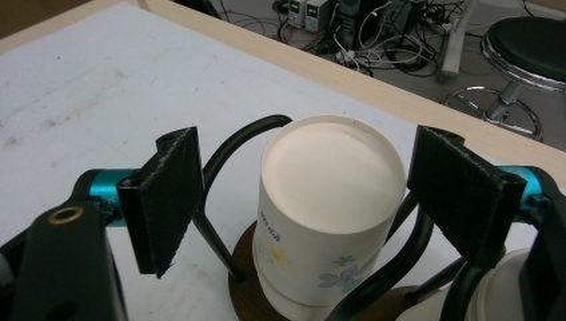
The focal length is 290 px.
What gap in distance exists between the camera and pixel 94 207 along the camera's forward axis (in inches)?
2.58

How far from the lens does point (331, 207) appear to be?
103 millimetres

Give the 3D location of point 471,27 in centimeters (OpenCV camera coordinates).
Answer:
(109.8, -76.9, 167.1)

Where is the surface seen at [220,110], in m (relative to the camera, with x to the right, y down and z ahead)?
(-0.070, -0.056, 0.328)

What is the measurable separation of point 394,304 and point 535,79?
838 millimetres

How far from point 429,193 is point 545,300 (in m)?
0.042

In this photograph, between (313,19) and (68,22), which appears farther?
(313,19)

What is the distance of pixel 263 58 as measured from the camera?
414mm

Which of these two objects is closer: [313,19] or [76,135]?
[76,135]

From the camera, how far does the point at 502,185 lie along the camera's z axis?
2.77 inches

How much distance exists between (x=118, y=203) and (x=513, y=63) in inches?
38.52

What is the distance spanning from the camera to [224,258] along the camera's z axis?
168 millimetres

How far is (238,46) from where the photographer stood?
43.5 cm

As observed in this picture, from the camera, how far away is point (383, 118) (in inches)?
12.52

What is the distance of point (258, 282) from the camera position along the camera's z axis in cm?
20.4

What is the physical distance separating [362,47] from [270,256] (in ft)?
5.290
